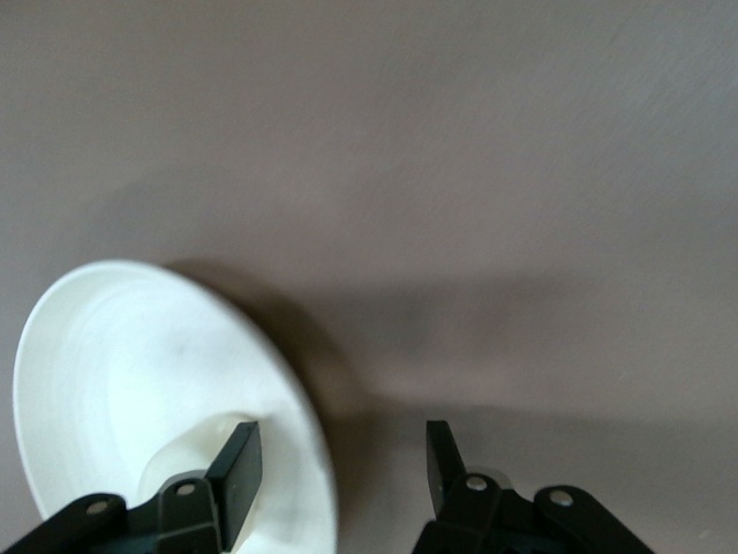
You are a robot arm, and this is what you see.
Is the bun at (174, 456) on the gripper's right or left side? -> Left
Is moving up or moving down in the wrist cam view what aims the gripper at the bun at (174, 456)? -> Down
